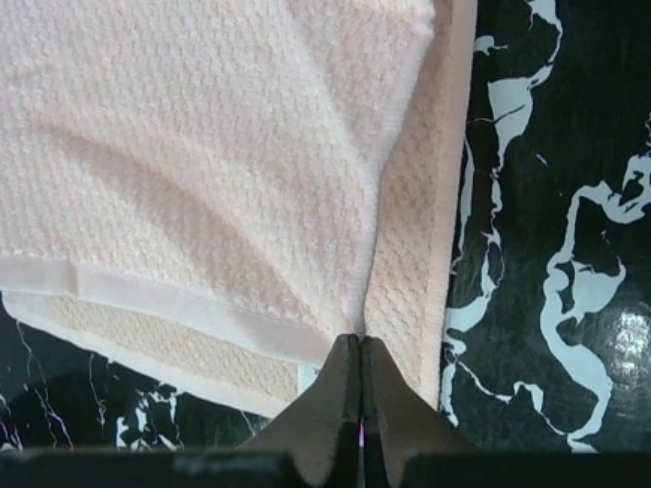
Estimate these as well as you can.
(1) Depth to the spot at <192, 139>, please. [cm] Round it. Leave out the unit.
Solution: 21
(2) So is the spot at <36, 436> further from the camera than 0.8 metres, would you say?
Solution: no
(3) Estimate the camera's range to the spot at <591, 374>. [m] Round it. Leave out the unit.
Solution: 0.18
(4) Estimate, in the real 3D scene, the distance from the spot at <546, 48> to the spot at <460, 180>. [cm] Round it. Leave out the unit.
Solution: 5
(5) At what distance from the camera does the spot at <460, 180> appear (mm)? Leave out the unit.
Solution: 189
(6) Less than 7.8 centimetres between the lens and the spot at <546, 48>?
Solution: no
